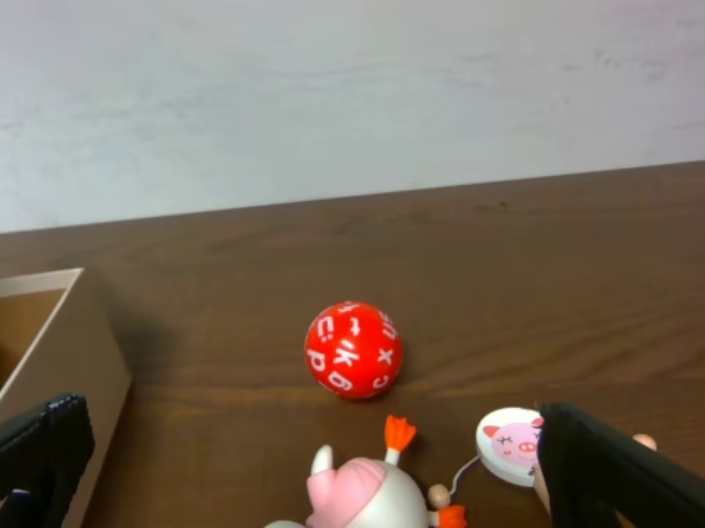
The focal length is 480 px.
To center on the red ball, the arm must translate right.
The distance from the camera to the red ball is 11.2 in.
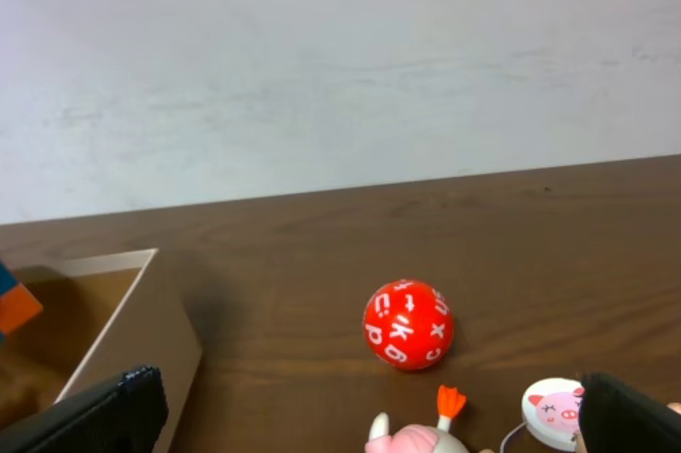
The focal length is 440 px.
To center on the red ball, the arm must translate right.
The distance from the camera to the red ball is 11.2 in.
